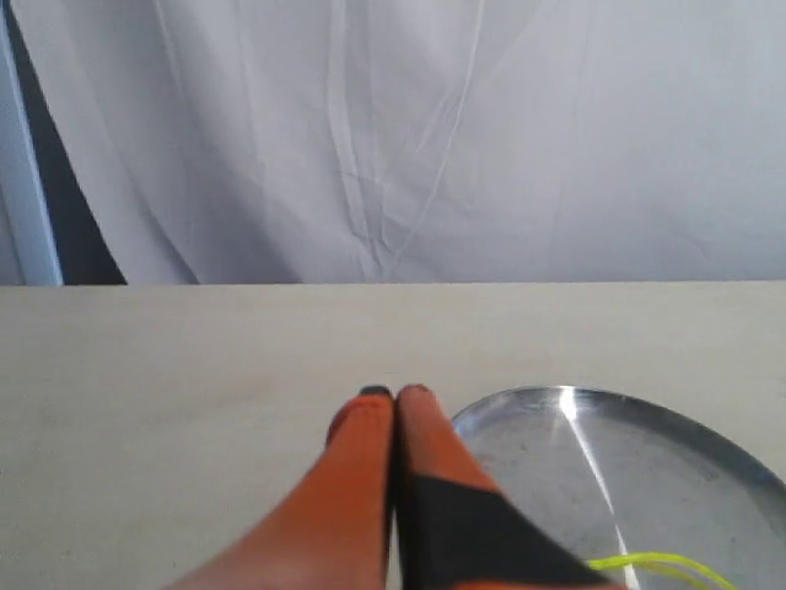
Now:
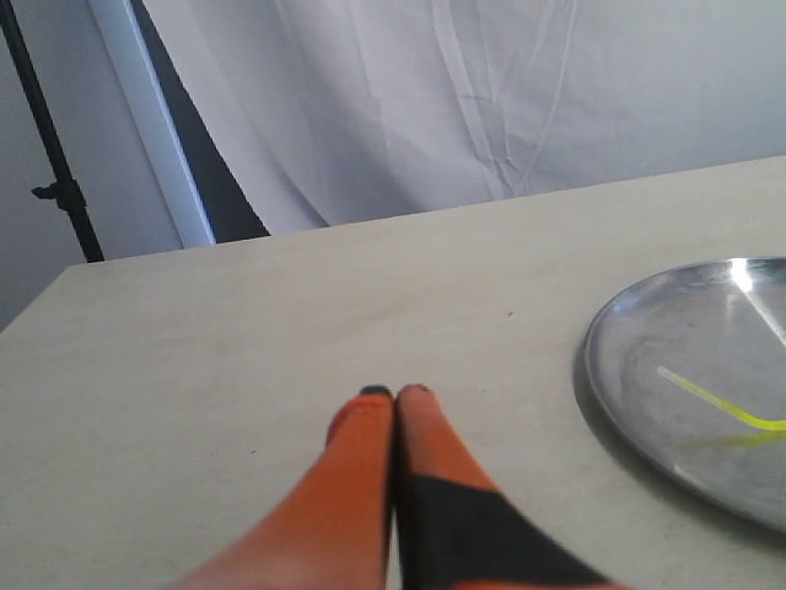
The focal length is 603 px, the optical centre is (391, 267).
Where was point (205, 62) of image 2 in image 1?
[81, 94]
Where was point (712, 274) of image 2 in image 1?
[545, 398]
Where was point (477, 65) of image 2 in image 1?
[364, 150]
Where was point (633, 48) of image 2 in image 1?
[504, 161]
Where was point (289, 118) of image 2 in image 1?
[166, 166]
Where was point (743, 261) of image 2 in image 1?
[571, 389]
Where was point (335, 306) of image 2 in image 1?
[186, 386]
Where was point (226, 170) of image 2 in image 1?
[86, 208]
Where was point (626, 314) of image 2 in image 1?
[469, 431]
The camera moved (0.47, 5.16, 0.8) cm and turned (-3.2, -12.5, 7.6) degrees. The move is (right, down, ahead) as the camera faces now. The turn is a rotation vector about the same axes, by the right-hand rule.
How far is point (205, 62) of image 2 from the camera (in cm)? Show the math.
Same point in image 1: (81, 94)
Lens distortion: small
Corrected for the turn = (81, 94) rotated by (3.2, 12.5, -7.6) degrees = (209, 105)
Disparity in y = 105 − 62 = 43 px
Pixels from centre = 105 − 267 = -162 px
Depth = (focal length × move down − pixels from centre × move ahead) / disparity = (603 × 5.16 − (-162) × 0.8) / 43 = (3111.48 − (-129.6)) / 43 = 3241.08 / 43 = 75.4 cm
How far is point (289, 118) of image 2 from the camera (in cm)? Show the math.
Same point in image 1: (166, 166)
Lens distortion: small
Corrected for the turn = (166, 166) rotated by (3.2, 12.5, -7.6) degrees = (292, 159)
Disparity in y = 159 − 118 = 41 px
Pixels from centre = 159 − 267 = -108 px
Depth = (focal length × move down − pixels from centre × move ahead) / disparity = (603 × 5.16 − (-108) × 0.8) / 41 = (3111.48 − (-86.4)) / 41 = 3197.88 / 41 = 78.0 cm
